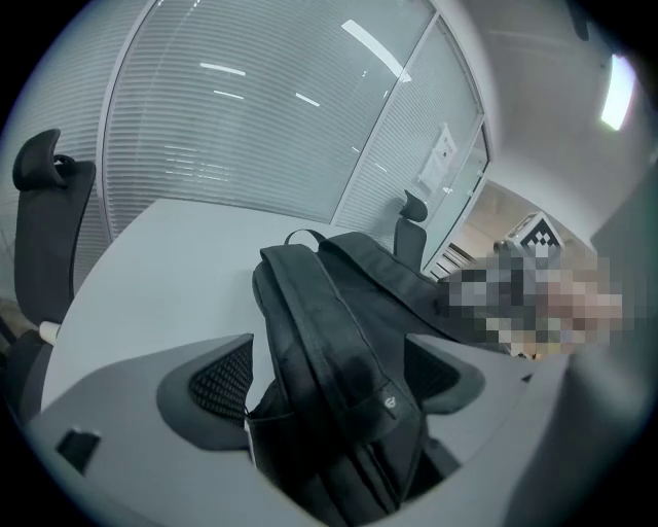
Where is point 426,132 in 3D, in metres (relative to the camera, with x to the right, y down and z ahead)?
(0.620, -0.853, 0.735)

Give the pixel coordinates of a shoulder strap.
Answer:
[339,319]

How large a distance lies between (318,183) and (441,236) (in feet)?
6.430

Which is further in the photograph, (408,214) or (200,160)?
(408,214)

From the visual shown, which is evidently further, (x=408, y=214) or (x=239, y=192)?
(x=408, y=214)

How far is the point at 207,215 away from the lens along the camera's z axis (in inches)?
16.40

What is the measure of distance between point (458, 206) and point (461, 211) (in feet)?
0.927

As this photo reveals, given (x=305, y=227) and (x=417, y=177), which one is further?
(x=417, y=177)

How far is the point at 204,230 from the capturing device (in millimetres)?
358

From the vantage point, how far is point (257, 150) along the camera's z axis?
477 millimetres

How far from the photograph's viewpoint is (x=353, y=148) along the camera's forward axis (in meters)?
0.641

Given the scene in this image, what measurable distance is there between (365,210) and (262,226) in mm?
647

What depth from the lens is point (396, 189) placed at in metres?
0.943

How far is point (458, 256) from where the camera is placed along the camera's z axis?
2152 mm

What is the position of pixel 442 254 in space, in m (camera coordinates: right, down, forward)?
(1.904, -0.144, 2.313)

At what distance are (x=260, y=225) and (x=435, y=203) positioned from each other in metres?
1.514

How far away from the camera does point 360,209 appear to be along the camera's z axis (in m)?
0.901

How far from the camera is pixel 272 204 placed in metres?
0.638
